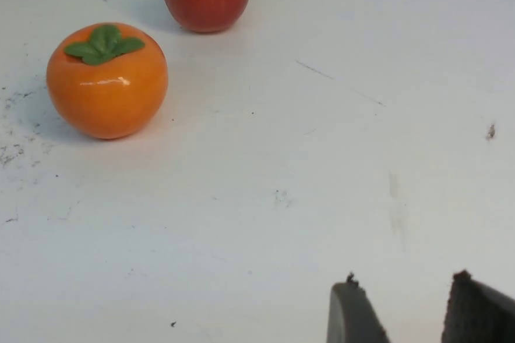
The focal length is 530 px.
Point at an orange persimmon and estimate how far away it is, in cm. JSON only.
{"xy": [108, 81], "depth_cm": 33.4}
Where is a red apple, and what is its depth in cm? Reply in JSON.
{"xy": [206, 0], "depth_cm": 44.4}
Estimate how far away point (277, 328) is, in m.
0.254
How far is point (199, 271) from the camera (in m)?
0.284
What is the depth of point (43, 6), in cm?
56.1
